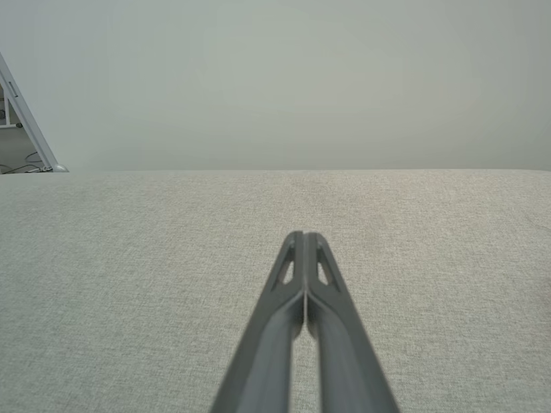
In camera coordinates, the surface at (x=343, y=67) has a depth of 21.6 in.
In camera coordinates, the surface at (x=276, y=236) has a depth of 12.7 in.
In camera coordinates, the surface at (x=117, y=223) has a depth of 14.6 in.
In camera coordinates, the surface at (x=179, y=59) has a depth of 24.5 in.
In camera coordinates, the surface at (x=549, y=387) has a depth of 7.1 in.
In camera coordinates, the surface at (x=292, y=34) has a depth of 21.4 in.
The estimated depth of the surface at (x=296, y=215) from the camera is 13.8 in.
